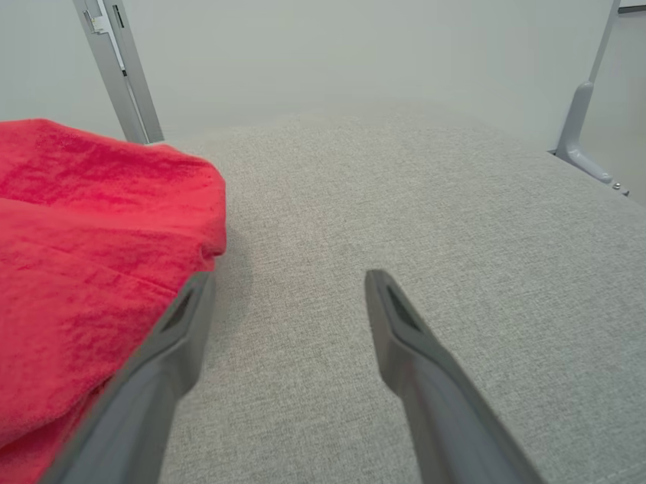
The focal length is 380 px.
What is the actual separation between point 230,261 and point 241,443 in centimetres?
11.8

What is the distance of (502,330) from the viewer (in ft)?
0.710

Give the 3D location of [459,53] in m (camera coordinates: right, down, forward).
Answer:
(0.270, -0.377, 0.794)

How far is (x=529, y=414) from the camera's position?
0.184 metres

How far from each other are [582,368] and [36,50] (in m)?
0.787

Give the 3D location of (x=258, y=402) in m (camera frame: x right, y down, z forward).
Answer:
(-0.032, 0.079, 0.180)

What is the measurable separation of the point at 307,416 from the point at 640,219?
0.908 feet

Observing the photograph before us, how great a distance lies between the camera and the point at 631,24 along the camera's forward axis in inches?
104.57

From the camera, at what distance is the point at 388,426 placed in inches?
6.92

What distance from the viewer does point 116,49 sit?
59.8 centimetres

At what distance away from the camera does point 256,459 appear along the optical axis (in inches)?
6.39

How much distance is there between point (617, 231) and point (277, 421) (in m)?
0.263

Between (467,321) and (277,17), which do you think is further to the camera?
(277,17)

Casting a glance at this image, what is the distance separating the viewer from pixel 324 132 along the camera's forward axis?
0.422 meters

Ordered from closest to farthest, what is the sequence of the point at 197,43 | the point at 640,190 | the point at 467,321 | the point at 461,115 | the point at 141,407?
the point at 141,407
the point at 467,321
the point at 461,115
the point at 197,43
the point at 640,190

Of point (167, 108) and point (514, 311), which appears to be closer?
point (514, 311)

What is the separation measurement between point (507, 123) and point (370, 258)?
2.752 feet

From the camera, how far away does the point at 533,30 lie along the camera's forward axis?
2.683 ft

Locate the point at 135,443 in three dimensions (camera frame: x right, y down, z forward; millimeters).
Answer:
(-32, 35, 61)

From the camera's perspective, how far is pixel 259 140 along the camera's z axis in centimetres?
41.1

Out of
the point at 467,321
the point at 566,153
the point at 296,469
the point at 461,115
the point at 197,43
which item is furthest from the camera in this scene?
the point at 566,153

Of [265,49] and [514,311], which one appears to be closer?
[514,311]

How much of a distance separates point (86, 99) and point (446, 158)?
61.4 cm
